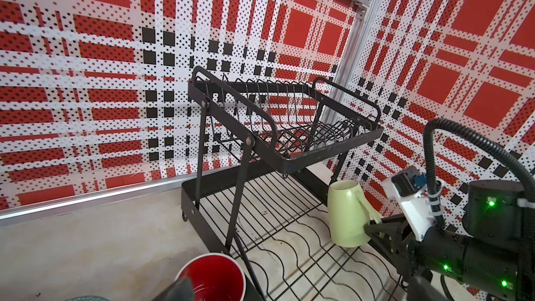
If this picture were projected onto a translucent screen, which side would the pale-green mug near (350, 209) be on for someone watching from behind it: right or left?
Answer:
left
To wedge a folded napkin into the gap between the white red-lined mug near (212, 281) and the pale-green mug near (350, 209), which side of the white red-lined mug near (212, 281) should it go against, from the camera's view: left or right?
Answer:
right
